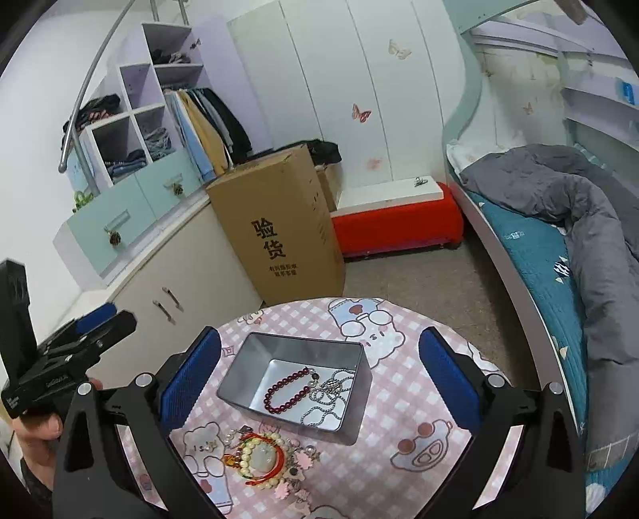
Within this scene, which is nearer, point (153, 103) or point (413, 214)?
point (153, 103)

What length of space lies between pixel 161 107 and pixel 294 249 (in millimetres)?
1026

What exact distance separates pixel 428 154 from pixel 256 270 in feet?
4.174

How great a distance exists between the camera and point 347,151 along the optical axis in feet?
4.868

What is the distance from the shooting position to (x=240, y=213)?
106.4 centimetres

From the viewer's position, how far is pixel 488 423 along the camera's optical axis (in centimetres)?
4.4

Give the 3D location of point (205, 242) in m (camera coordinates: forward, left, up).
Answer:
(1.034, 0.512, 0.081)

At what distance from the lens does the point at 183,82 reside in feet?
3.827

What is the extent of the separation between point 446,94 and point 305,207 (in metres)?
1.154

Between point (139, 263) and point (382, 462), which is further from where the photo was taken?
point (139, 263)

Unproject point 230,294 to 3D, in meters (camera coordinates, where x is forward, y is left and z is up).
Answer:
(1.163, 0.436, -0.168)

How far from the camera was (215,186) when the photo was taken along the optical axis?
3.262 ft

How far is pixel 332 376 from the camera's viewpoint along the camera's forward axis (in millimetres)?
272

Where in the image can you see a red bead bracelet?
(288, 393)

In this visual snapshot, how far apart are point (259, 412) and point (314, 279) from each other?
1052 mm

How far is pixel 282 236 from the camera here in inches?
43.70

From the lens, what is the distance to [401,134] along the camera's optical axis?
1.345 meters
